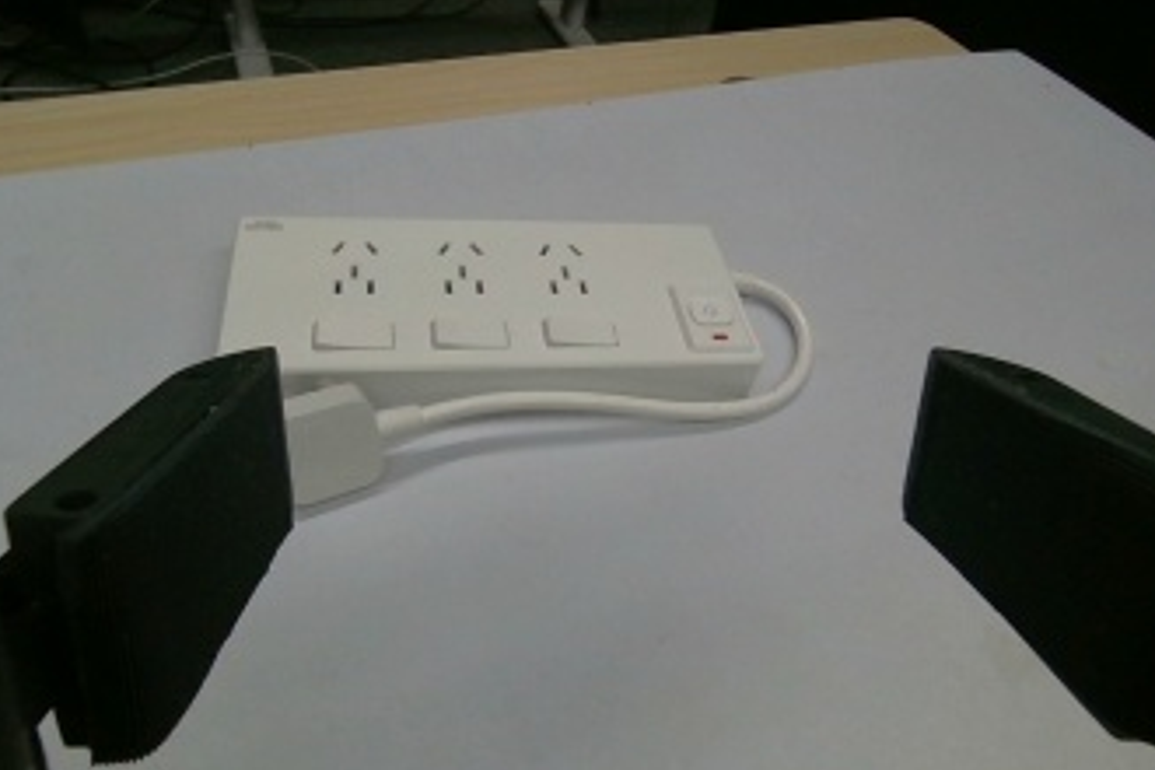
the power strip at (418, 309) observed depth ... 300mm
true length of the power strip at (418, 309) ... 208mm
